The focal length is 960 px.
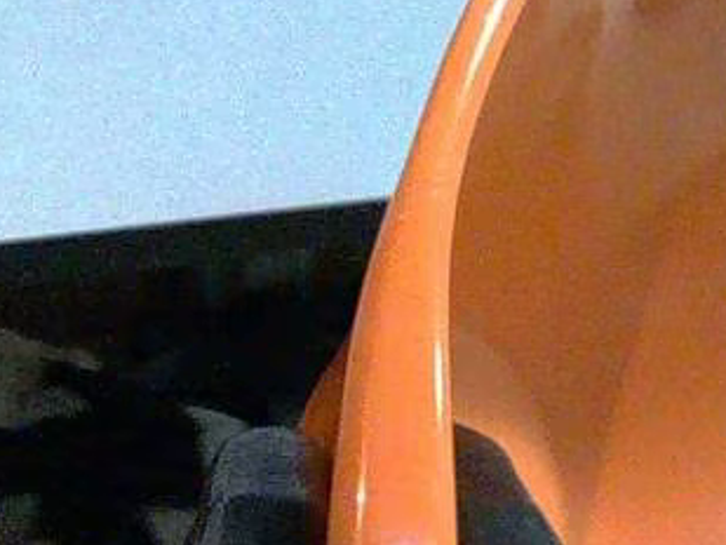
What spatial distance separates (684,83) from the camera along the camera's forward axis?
0.16m

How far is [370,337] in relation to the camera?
7.0cm

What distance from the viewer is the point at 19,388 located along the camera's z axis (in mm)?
823

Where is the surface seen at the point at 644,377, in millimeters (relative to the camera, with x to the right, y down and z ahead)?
(53, 20, 185)

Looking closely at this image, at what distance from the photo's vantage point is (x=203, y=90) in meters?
0.34

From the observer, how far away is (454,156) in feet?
0.26

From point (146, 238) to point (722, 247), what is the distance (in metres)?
0.15

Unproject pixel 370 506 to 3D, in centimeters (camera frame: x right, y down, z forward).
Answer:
(0.0, 1.6, 6.4)

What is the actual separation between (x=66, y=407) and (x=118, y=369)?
0.06m

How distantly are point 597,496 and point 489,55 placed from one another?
0.12m

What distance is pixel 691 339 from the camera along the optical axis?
0.19 metres

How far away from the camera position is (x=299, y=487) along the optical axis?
0.07 m

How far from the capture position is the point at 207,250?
0.901 feet

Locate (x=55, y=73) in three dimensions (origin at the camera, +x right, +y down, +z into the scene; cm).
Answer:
(-10.9, -7.0, 33.9)

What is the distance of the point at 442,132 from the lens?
0.258 feet
